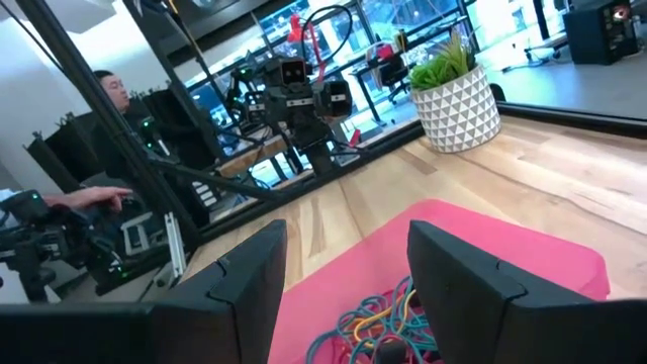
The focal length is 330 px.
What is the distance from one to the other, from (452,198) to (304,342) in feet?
0.916

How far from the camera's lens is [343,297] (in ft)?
1.159

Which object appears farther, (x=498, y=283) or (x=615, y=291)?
(x=615, y=291)

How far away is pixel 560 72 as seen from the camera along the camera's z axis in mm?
3068

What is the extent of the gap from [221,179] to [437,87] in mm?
522

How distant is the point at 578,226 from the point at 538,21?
14.874 ft

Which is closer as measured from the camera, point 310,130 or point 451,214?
point 451,214

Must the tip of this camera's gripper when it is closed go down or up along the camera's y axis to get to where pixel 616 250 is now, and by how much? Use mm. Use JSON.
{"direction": "down", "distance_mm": 40}

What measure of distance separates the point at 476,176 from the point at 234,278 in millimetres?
492

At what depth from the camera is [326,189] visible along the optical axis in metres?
0.760

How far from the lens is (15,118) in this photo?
3.412m

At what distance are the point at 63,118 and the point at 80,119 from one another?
30.8 cm

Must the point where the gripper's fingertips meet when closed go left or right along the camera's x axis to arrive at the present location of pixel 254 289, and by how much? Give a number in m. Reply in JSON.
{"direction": "left", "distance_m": 0.025}

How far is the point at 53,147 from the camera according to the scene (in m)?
3.476

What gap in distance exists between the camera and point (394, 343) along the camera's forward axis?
256mm

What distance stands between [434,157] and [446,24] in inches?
166.47

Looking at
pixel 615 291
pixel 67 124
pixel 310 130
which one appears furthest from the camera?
pixel 67 124

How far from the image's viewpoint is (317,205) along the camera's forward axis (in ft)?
2.257

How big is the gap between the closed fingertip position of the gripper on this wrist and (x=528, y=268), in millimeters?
238

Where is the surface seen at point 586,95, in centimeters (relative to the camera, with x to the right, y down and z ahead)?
(192.3, -62.4, 237.4)

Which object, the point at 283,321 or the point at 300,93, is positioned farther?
the point at 300,93

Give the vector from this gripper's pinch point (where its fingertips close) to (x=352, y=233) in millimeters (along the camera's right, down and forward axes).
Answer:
(34, 63, 408)

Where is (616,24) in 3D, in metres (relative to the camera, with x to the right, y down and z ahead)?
(2.312, -1.234, 2.574)

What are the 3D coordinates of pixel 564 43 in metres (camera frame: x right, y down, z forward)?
(2.516, -1.430, 3.393)

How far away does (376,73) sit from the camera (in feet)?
14.059

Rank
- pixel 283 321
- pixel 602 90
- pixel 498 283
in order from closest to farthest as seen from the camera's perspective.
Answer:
pixel 498 283
pixel 283 321
pixel 602 90

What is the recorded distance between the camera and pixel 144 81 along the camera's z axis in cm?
316.0
